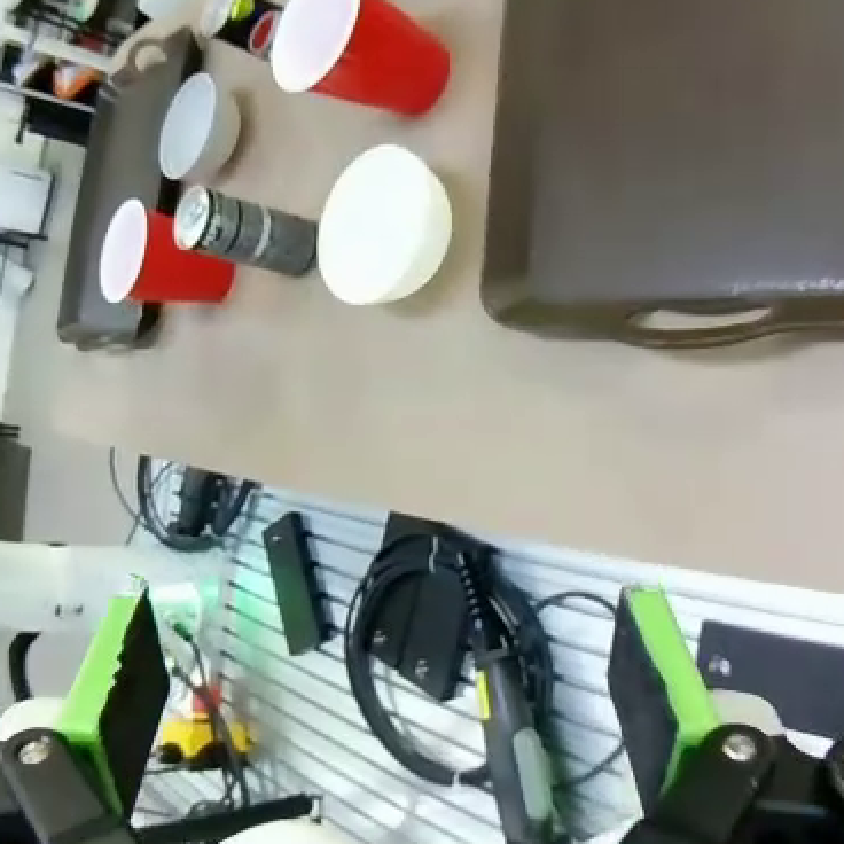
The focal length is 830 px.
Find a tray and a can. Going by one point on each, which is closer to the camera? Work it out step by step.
Tray: at (719, 147), depth ≈ 41.9 cm
Can: at (255, 235), depth ≈ 64.5 cm
Comparison: 41.9 < 64.5
Answer: tray
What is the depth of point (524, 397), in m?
0.51
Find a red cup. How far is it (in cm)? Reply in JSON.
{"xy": [347, 44], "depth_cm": 52.3}
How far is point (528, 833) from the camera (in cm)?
56.8
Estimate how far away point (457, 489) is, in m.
0.54
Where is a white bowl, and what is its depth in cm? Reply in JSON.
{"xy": [205, 118], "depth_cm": 78.0}
